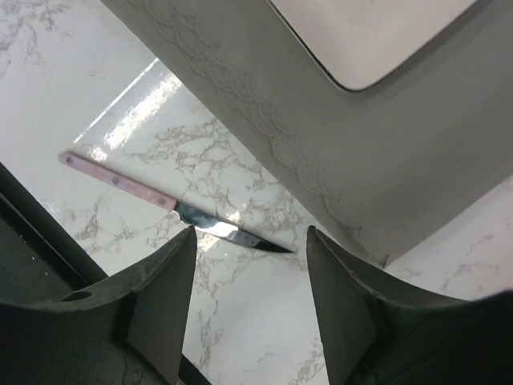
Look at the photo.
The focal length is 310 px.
Measured left/right from the fingertips, the handle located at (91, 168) sits 14.7 cm left.
The side of the gripper that the glossy white plate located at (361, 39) is on is the right.
To be level with the glossy white plate, the gripper must still advance 16.1 cm.
